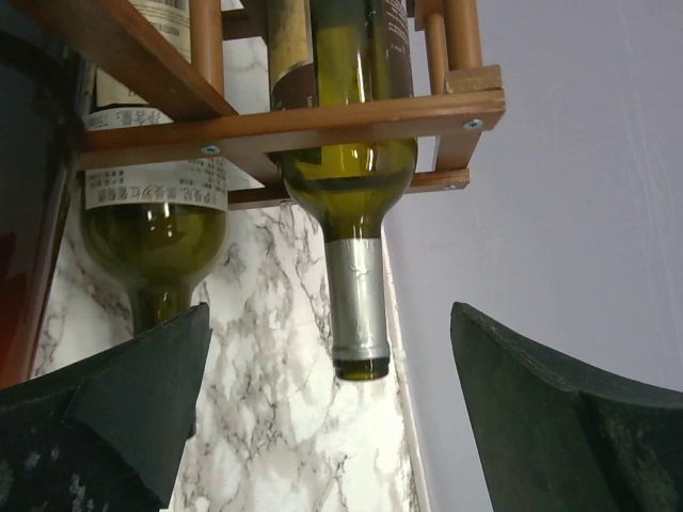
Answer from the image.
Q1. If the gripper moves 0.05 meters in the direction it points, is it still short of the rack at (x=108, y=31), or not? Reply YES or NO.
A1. NO

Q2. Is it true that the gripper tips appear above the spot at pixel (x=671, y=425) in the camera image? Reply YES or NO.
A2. YES

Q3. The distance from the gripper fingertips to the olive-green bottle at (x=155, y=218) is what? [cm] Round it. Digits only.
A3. 10

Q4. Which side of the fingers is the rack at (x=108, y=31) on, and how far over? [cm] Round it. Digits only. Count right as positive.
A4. -5

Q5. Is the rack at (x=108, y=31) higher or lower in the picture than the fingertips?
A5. higher

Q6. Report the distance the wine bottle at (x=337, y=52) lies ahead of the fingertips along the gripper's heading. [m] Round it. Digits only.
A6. 0.11

